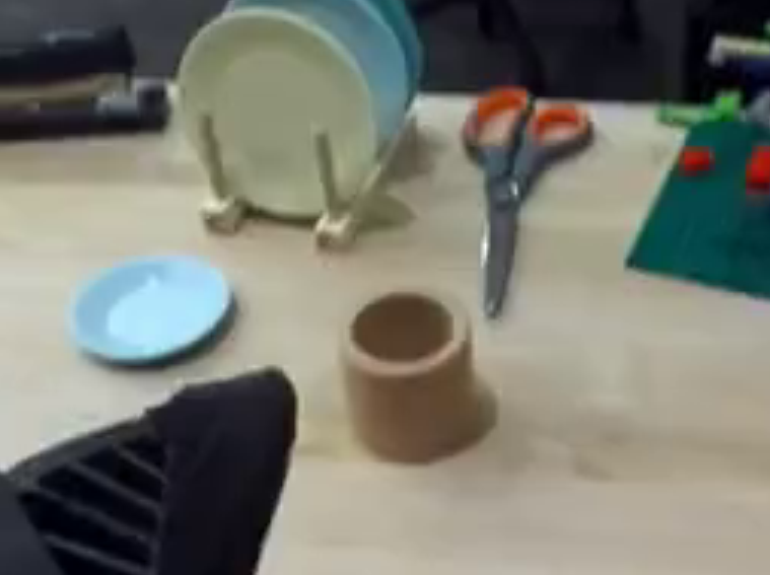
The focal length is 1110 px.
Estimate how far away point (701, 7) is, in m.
1.548
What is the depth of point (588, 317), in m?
0.568
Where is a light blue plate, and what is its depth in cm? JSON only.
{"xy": [150, 308], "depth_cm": 56.9}
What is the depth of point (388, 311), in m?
0.496
